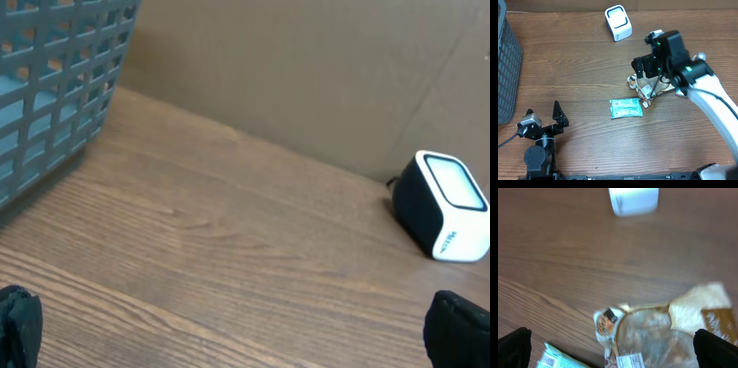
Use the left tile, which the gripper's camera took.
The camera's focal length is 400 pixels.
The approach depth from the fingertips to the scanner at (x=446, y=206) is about 32.1 centimetres.
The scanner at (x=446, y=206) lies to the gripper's right.
